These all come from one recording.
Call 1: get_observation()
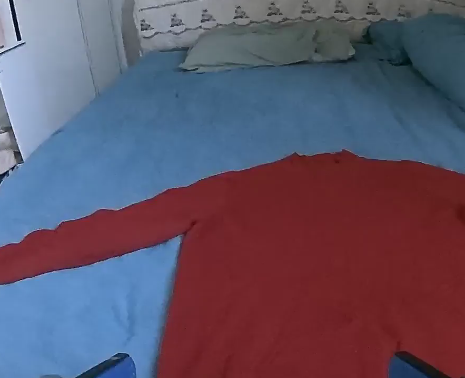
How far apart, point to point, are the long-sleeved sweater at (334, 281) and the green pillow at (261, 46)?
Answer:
48.0 in
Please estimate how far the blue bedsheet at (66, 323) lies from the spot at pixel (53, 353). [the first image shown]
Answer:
1.8 in
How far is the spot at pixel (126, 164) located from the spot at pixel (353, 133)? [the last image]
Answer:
18.8 in
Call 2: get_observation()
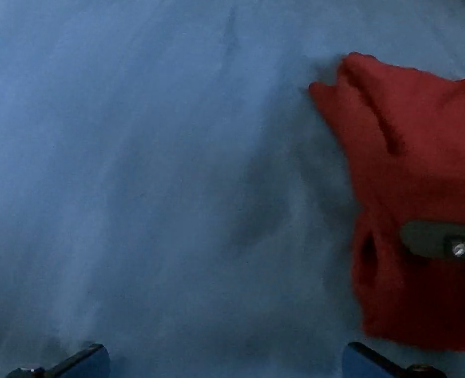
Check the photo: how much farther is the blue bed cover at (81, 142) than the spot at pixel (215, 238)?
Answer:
1.7 in
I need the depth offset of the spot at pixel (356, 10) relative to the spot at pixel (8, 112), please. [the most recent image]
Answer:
8.7 in
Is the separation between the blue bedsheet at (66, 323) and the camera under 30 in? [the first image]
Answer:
Yes
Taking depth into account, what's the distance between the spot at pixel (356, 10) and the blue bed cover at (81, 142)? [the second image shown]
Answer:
17.0 in
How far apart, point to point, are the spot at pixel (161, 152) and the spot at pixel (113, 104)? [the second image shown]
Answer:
2.7 in
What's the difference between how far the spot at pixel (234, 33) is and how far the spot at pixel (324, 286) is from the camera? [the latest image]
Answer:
7.4 in
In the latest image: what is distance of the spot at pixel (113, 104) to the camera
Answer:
10.5 in
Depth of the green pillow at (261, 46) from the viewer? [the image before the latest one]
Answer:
57.6 in
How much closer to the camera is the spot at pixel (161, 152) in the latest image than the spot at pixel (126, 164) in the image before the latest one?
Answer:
22.2 in
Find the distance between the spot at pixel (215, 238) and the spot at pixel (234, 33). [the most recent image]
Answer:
10.1 in
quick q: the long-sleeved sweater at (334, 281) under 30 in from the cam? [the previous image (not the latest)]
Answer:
Yes
